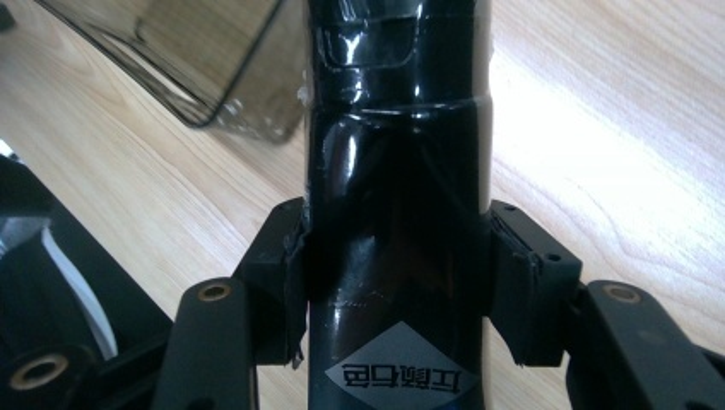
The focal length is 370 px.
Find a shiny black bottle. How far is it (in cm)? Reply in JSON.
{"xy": [399, 120], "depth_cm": 7.1}
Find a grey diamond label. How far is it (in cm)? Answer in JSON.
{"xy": [399, 374], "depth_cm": 8.0}
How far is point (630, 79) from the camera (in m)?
0.18
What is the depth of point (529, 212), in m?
0.20
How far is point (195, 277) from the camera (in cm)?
26.0
